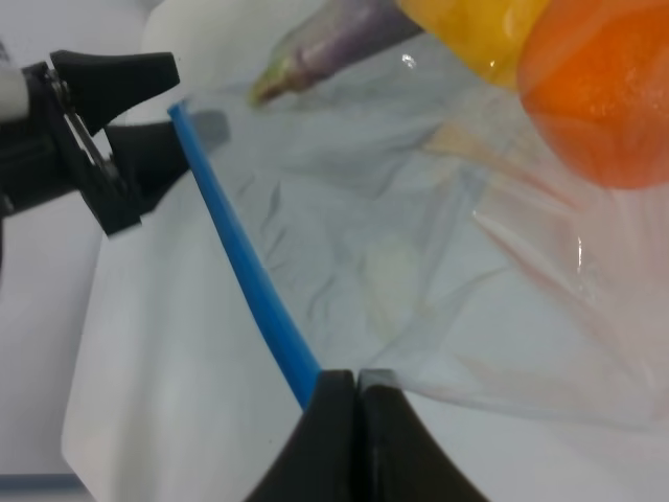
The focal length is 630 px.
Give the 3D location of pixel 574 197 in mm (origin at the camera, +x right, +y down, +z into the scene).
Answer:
(103, -24, 280)

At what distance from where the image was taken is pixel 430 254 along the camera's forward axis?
345 mm

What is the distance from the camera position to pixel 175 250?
1.934 ft

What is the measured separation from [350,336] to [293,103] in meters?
0.194

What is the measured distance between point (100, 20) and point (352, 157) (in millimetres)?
453

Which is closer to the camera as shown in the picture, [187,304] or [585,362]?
[585,362]

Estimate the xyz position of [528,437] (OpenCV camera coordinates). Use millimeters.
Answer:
(82, 80, 275)

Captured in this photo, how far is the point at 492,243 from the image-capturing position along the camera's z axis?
312 mm

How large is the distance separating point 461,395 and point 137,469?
37.6cm

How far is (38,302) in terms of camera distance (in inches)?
28.02

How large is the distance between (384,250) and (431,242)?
0.038 meters

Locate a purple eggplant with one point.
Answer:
(335, 37)

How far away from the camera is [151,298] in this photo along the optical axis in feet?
2.010

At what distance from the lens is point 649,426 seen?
0.775ft

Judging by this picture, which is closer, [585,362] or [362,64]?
[585,362]

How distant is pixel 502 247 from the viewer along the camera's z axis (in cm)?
30.6

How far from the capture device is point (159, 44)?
716 millimetres

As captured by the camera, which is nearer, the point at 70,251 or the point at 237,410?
the point at 237,410
